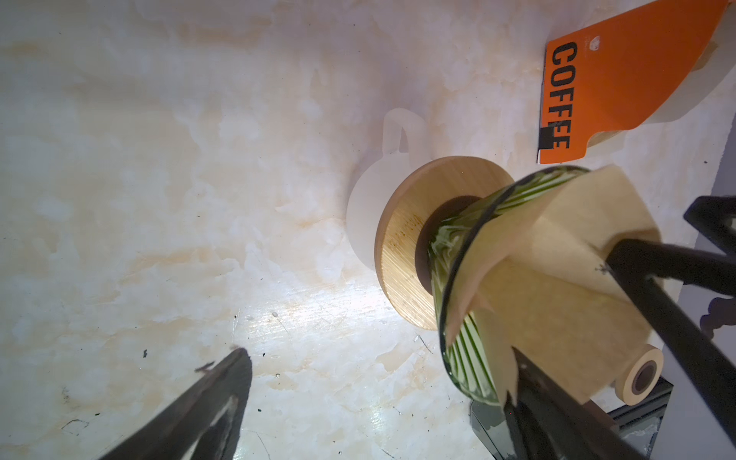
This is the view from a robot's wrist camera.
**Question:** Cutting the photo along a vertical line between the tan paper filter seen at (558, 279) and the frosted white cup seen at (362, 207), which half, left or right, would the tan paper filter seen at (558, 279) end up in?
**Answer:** right

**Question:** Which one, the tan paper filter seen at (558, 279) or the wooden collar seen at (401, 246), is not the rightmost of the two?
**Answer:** the wooden collar

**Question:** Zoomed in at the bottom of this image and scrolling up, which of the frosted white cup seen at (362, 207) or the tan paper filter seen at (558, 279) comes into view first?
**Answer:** the tan paper filter

